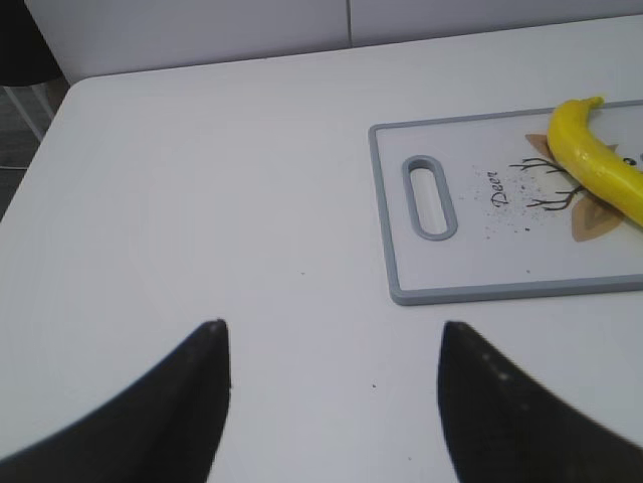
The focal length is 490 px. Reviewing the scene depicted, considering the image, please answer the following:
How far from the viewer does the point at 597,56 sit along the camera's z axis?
59.9 cm

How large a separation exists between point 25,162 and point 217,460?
5.467ft

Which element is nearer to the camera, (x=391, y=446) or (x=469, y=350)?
(x=469, y=350)

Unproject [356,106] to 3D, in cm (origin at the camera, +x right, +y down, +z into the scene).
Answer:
(3.7, -14.1, 58.2)

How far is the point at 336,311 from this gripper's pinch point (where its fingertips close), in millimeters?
284

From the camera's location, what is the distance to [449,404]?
0.110 metres

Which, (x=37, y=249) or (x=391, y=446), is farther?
(x=37, y=249)

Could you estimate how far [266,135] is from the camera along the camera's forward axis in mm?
563

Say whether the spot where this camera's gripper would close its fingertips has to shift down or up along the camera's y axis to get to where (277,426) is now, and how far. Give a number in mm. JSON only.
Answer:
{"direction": "down", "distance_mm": 107}

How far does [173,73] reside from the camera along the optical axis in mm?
671

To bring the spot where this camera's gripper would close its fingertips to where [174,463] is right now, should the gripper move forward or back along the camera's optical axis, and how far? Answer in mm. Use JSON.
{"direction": "back", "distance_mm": 36}

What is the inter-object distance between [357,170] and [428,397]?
24.3 cm

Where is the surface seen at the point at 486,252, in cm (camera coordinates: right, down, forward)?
(13.8, 2.2, 42.0)

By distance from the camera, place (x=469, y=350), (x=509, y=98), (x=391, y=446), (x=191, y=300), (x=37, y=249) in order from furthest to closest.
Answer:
(x=509, y=98) → (x=37, y=249) → (x=191, y=300) → (x=391, y=446) → (x=469, y=350)

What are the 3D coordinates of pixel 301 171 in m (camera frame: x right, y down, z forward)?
(-0.024, -0.057, 0.517)

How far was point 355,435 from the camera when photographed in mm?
337

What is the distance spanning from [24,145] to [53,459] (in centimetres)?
197.4

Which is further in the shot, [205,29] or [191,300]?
[205,29]

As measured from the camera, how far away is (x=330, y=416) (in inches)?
13.68

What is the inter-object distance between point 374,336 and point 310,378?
0.058 metres

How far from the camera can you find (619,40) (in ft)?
2.023

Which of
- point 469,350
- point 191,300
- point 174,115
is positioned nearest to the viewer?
point 469,350

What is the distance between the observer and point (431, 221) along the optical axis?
1.480ft

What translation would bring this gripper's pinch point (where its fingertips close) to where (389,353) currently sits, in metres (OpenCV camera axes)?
(0.047, 0.064, 0.254)

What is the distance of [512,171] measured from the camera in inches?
18.87

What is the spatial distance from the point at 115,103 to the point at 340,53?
0.300 metres

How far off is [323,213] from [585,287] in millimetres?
230
